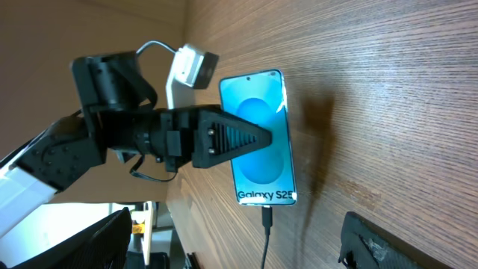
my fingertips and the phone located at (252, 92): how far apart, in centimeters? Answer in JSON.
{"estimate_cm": 17.0}

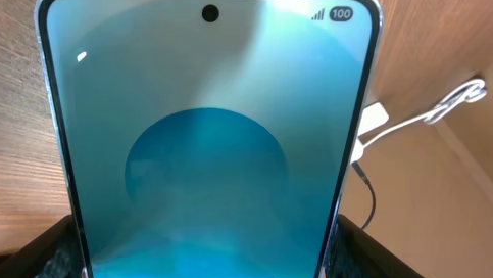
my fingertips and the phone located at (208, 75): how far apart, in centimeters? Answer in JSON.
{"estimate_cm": 4.9}

